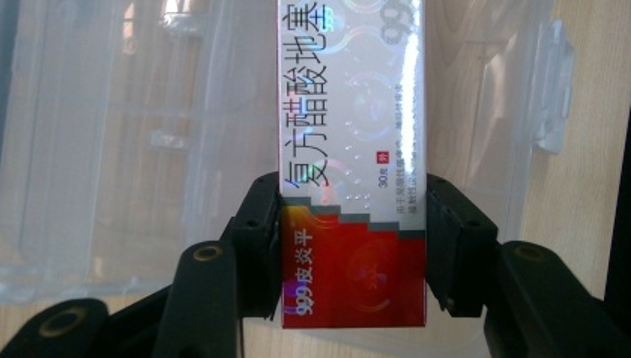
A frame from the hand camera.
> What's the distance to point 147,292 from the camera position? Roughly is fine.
33 cm.
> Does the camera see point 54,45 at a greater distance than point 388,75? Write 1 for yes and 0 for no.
1
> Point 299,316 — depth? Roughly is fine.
9 cm.
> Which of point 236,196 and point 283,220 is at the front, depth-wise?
Point 283,220.
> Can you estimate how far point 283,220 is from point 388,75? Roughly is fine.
5 cm.
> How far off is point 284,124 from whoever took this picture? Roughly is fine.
9 cm.
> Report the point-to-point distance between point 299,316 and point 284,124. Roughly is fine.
5 cm.
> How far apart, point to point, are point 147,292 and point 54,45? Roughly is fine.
29 cm.
